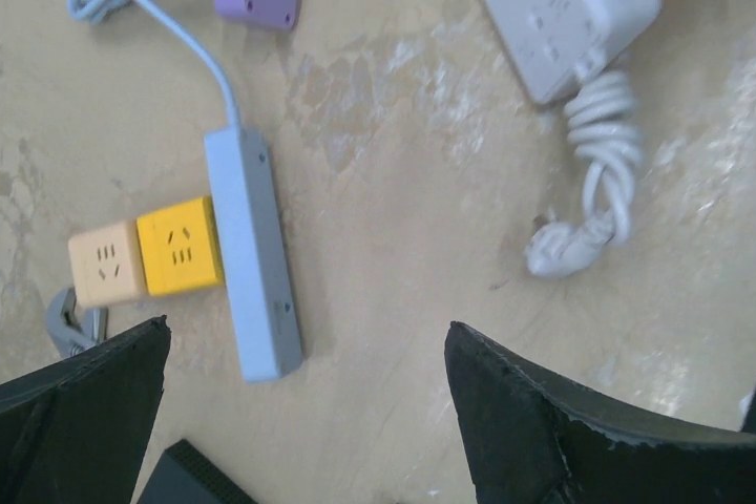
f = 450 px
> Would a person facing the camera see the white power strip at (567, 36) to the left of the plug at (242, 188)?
yes
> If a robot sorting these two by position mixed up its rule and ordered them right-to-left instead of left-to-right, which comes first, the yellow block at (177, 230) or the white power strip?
the white power strip
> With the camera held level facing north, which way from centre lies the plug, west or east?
west
